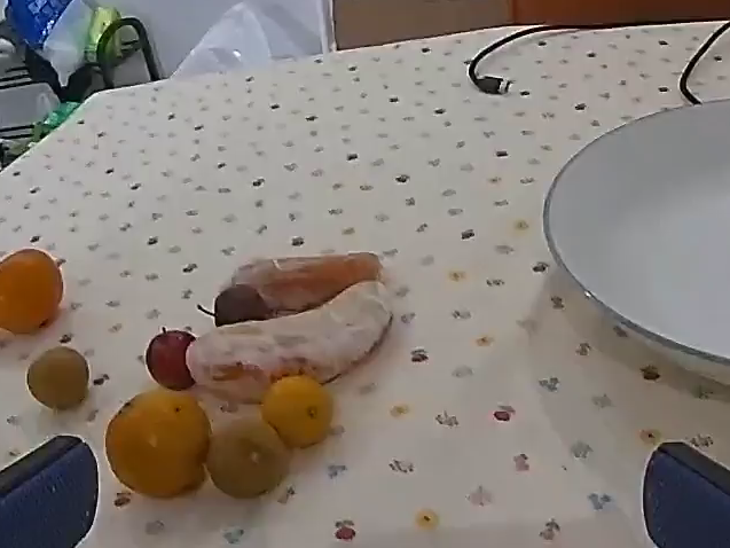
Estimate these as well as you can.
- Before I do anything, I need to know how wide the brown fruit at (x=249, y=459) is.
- It measures about 2.8 centimetres.
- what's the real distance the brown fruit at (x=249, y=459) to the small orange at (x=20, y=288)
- I'd say 17.9 centimetres.
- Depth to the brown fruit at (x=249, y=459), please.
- Estimated at 28.0 centimetres.
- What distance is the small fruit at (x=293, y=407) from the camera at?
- The small fruit at (x=293, y=407) sits about 29.6 centimetres away.
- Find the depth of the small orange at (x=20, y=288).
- Roughly 39.3 centimetres from the viewpoint.
